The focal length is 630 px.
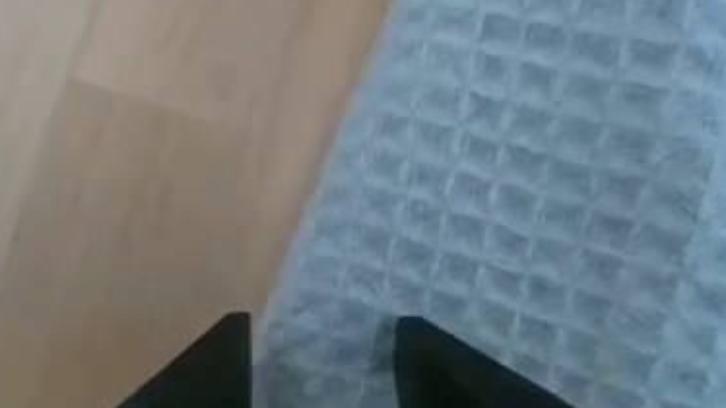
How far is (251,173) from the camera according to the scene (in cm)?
12.9

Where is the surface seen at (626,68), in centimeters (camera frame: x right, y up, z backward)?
(4.6, 2.4, -12.3)

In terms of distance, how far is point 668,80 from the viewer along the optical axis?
0.400 ft

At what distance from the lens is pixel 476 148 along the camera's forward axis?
0.125 metres

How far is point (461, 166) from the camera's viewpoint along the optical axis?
124mm

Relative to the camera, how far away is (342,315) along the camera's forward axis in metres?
0.121

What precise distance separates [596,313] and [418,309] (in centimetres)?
3.1

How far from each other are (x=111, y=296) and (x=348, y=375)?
0.162 feet

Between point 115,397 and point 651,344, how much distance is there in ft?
0.329

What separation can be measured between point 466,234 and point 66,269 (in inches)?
3.09

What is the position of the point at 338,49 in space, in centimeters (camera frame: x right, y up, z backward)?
(-0.6, 3.2, -13.6)

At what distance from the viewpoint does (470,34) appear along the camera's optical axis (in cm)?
12.9

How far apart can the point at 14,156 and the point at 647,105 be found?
0.120 metres

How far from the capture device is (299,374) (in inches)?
4.68

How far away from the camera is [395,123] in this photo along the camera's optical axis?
128 mm

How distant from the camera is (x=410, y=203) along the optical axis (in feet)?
0.407

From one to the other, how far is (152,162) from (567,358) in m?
0.088

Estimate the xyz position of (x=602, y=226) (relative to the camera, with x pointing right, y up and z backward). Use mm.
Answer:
(42, -4, -121)
